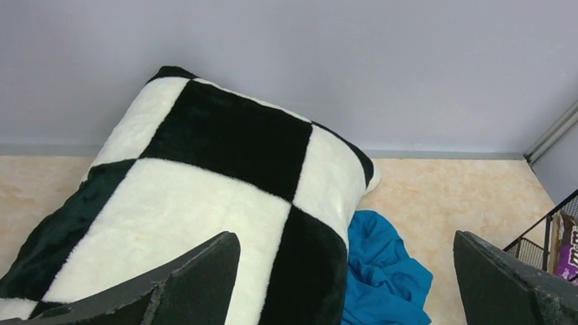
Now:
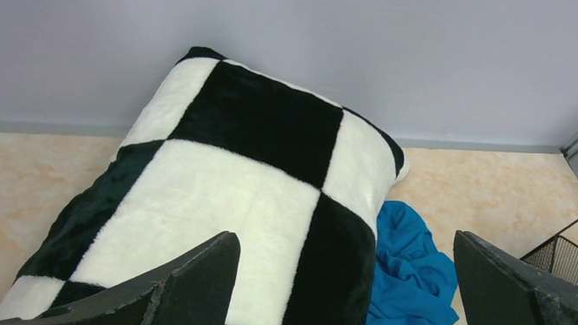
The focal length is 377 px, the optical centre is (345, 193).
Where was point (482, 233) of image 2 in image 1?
[452, 238]
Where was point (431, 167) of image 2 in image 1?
[401, 177]
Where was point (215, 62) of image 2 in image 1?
[185, 81]
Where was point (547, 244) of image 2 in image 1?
[512, 246]
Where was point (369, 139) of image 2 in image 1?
[338, 152]
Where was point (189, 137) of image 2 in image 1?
[161, 155]
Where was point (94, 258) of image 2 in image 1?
[67, 277]
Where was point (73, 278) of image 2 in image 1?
[46, 298]
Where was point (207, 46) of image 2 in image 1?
[177, 65]
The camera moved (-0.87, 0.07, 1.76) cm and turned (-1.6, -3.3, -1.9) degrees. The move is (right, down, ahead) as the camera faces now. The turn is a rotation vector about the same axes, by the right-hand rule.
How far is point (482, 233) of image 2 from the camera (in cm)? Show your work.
Same point in image 1: (452, 238)
Lens distortion: small
Corrected for the turn = (452, 238) rotated by (1.6, 3.3, 1.9) degrees = (474, 232)
Shift in x = 474 - 482 = -8 px, too small to triangulate
Depth ≈ 65.4 cm
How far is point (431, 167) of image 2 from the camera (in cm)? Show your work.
Same point in image 1: (401, 177)
Lens distortion: small
Corrected for the turn = (401, 177) rotated by (1.6, 3.3, 1.9) degrees = (424, 168)
Shift in x = 424 - 431 = -7 px, too small to triangulate
Depth ≈ 71.2 cm
